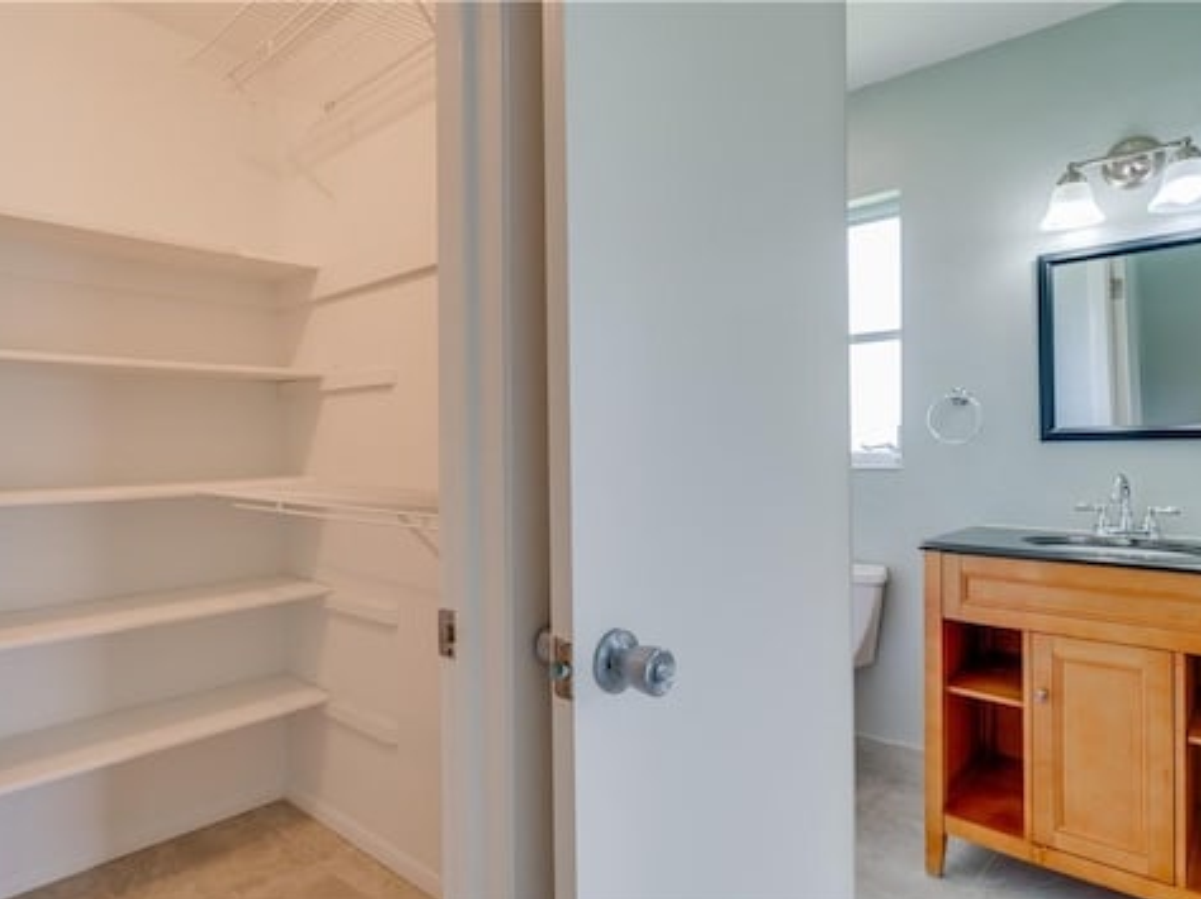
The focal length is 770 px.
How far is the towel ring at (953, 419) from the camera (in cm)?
259.2
